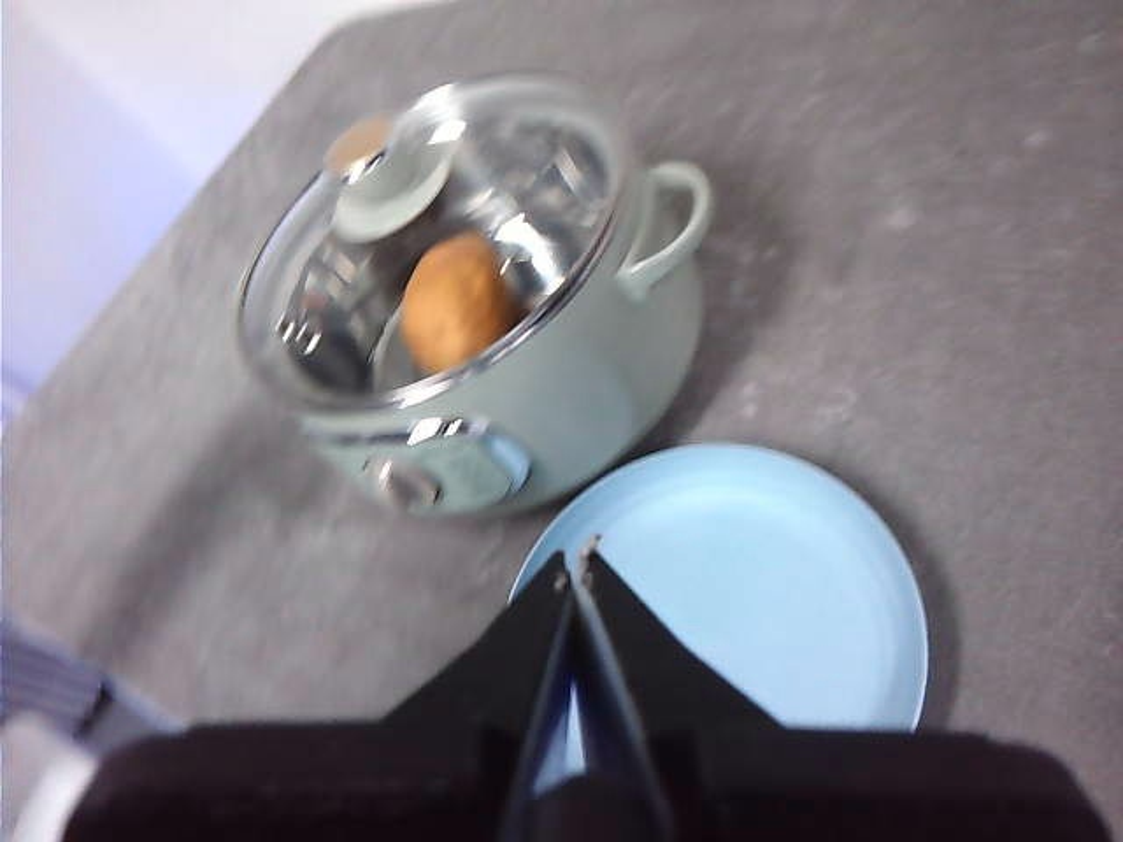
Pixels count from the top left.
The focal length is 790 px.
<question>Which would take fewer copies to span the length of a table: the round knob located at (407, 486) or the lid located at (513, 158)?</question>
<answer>The lid</answer>
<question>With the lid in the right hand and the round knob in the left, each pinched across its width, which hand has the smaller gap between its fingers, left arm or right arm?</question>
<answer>Left arm</answer>
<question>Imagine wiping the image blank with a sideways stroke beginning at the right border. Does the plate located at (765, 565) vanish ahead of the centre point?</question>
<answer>Yes</answer>
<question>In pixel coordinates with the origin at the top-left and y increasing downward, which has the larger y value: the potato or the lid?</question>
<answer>The potato</answer>
